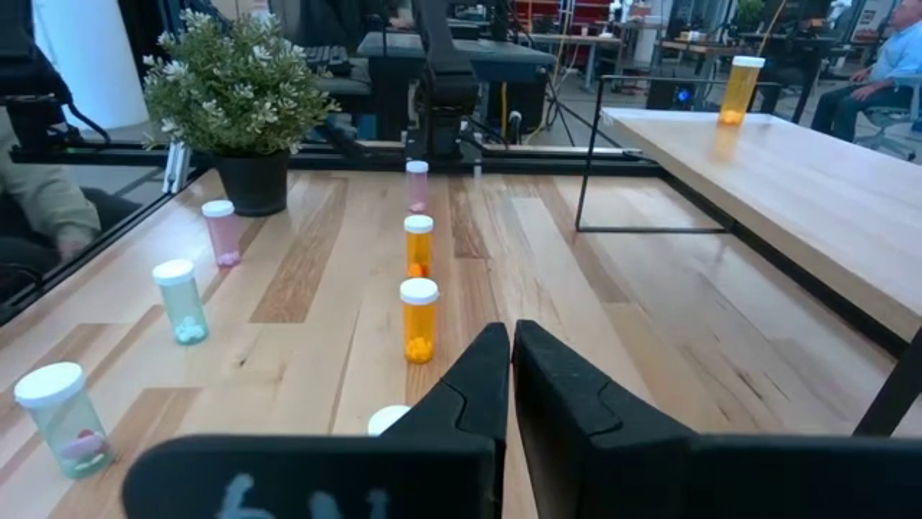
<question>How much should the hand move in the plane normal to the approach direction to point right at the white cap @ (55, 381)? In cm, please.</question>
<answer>left: 22.0 cm, down: 8.2 cm</answer>
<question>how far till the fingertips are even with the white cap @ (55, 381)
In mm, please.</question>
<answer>about 101 mm</answer>
